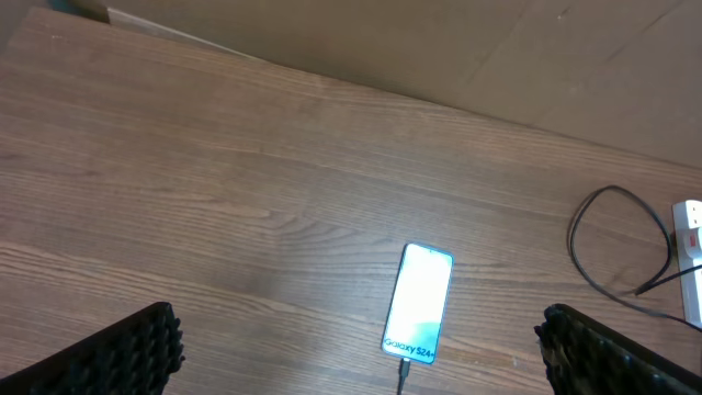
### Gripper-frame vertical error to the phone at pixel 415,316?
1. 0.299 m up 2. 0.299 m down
2

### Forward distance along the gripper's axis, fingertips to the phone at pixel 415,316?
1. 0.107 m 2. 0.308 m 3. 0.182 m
2

